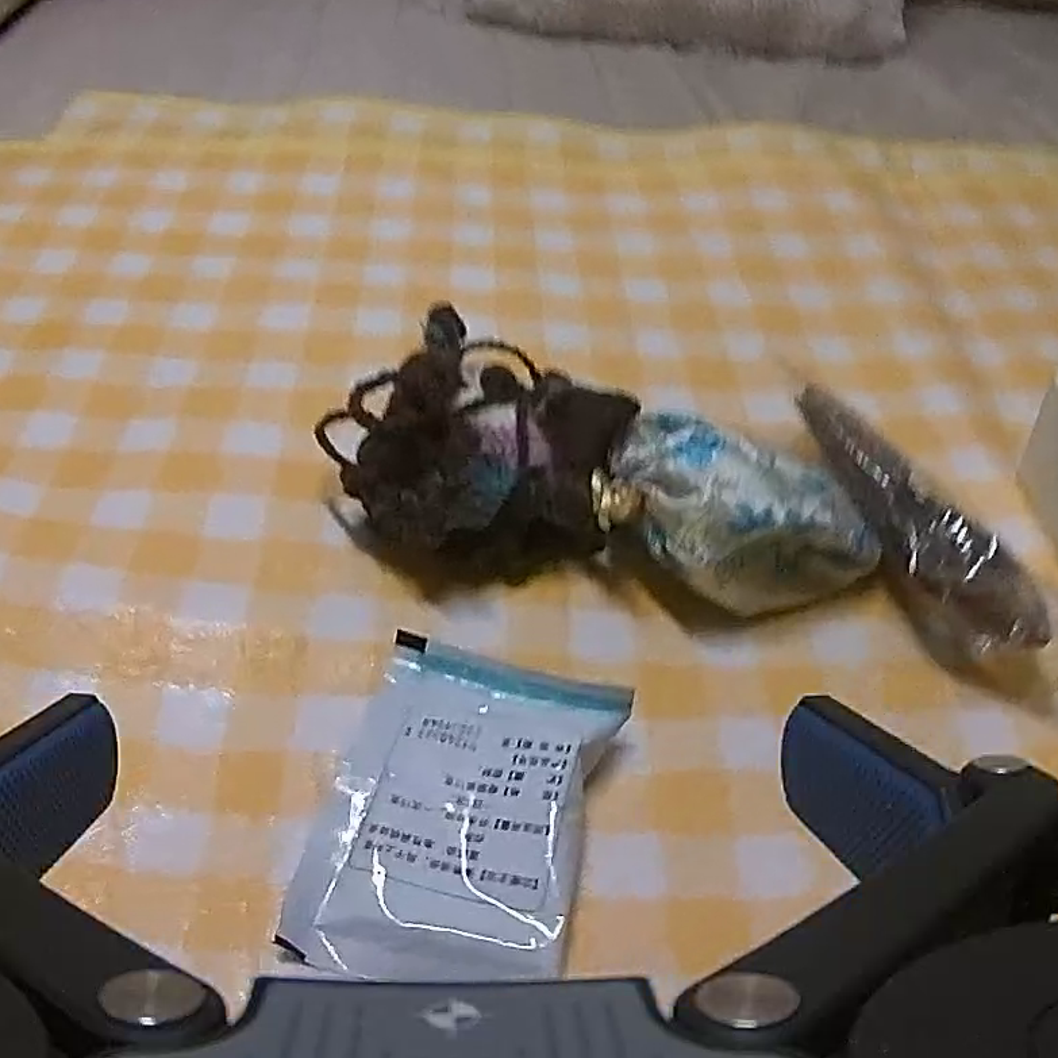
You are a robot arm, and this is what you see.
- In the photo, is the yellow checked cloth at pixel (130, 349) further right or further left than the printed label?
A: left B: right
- A
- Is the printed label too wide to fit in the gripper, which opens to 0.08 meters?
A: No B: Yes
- A
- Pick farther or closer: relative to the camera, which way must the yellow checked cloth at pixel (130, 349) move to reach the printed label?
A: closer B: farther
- A
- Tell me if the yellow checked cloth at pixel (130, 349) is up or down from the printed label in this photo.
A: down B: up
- B
